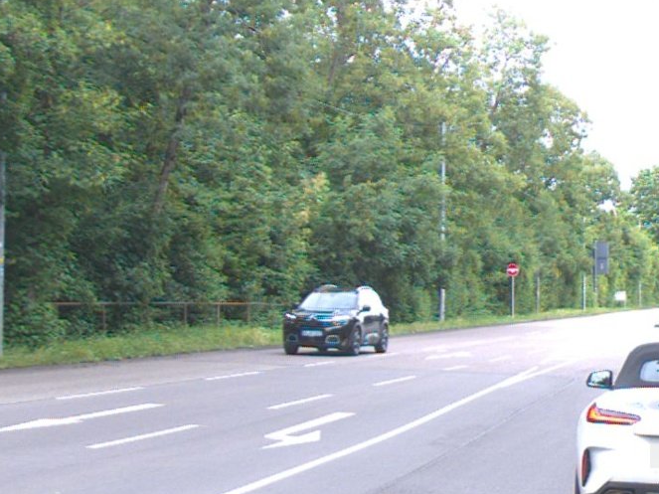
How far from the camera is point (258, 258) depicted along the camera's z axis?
47.6 metres

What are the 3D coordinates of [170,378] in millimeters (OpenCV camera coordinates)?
(-2918, 2323, 30350)

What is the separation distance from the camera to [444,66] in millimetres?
67111

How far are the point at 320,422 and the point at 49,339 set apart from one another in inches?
540

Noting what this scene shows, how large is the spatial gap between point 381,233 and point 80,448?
39.6 metres

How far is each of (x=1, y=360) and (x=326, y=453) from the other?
14912mm

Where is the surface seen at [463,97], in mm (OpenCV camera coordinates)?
(6305, -6660, 75375)

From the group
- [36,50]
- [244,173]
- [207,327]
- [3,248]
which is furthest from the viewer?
[244,173]

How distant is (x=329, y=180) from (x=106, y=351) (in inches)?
964

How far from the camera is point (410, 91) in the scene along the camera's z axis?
66.5 metres

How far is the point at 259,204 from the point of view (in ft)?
159

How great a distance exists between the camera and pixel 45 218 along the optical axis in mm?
33431

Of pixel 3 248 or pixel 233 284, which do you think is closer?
pixel 3 248

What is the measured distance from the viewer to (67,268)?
1450 inches

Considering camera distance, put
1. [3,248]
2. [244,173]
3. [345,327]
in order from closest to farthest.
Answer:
[3,248]
[345,327]
[244,173]

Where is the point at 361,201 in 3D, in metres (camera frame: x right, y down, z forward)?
(1.08, -1.46, 53.48)

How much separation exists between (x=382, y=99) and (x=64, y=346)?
2822cm

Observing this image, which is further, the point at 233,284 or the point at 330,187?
the point at 330,187

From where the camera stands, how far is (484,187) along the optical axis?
73513 mm

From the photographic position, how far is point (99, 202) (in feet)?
114

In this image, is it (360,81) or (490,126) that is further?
(490,126)

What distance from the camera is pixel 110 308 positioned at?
38.5 m

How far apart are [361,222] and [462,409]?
1191 inches
